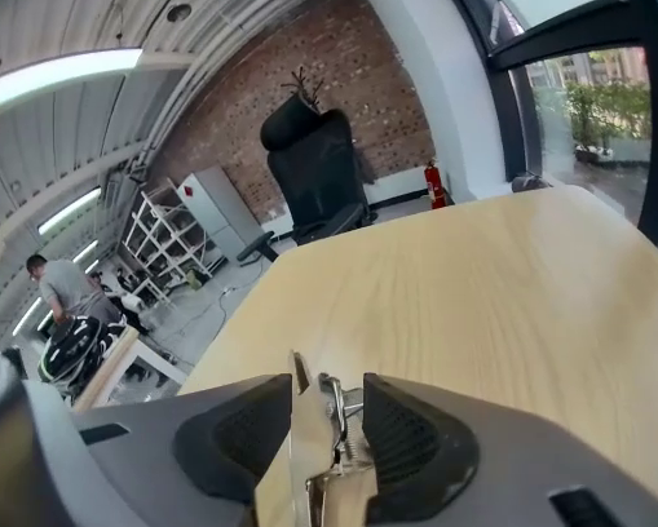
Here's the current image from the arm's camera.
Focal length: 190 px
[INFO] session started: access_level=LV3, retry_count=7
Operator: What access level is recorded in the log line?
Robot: The recorded access level is LV3.
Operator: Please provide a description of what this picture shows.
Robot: The picture shows a gripper holding a metal object over a light wooden table, with a black office chair, a brick wall, a window and a person working in the background.
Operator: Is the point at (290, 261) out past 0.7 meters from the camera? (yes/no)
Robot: no
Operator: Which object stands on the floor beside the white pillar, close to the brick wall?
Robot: A red fire extinguisher stands next to the white pillar.
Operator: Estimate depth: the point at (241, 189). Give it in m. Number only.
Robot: 2.79
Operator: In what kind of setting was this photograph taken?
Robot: An indoor workshop or office space.
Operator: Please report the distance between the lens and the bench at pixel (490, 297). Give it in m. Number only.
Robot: 0.15
